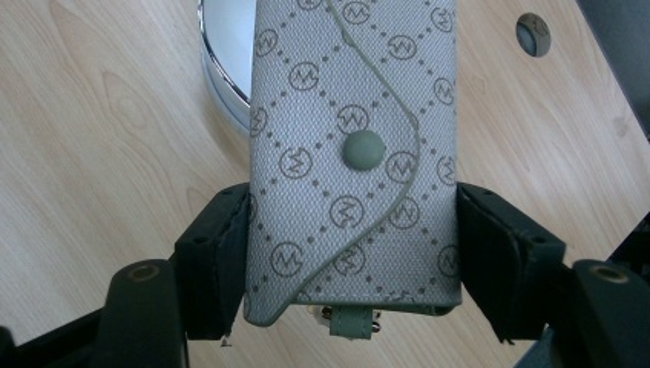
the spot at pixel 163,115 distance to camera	9.4 inches.
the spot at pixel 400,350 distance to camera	10.9 inches.
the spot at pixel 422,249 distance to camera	3.2 inches.
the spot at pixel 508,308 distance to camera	2.7 inches.
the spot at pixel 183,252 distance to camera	2.5 inches.
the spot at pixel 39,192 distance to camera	8.3 inches.
